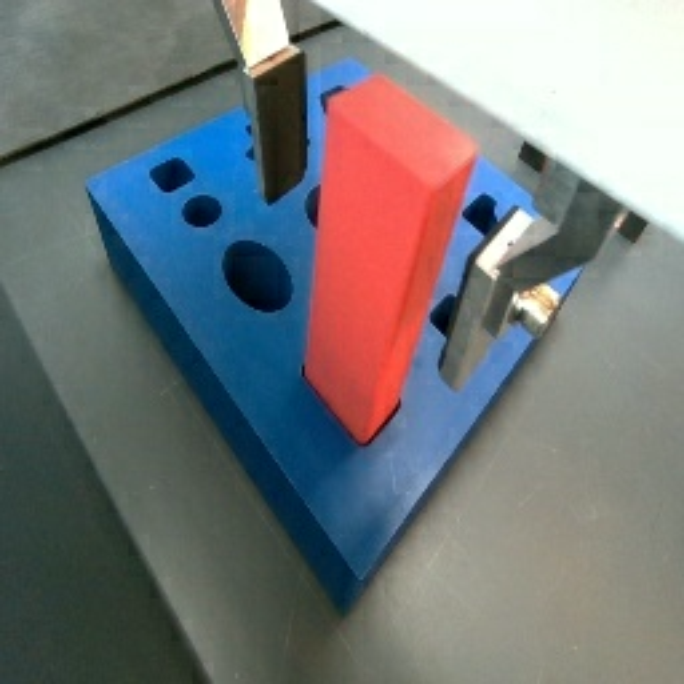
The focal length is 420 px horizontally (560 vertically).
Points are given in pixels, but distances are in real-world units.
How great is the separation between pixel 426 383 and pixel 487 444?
71 millimetres

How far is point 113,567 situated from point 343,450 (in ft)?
0.38

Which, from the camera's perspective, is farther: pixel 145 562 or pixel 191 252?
pixel 191 252

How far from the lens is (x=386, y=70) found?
0.46 metres

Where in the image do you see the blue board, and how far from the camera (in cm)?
(255,404), 19.0 cm

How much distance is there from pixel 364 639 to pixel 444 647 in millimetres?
38

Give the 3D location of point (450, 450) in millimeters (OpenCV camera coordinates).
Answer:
(53, 36, 191)

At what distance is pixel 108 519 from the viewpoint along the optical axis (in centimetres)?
20.5

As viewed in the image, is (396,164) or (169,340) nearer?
(396,164)

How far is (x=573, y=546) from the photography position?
226 millimetres

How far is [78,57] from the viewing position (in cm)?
34.4

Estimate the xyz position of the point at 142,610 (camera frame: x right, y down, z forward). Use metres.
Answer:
(-0.087, 0.090, 0.188)

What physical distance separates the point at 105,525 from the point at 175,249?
11.1 cm

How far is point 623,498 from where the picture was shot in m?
0.24

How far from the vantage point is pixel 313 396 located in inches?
7.71

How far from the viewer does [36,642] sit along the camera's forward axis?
0.586ft

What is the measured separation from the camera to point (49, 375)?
240 millimetres

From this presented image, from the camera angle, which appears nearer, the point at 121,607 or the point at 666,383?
the point at 121,607
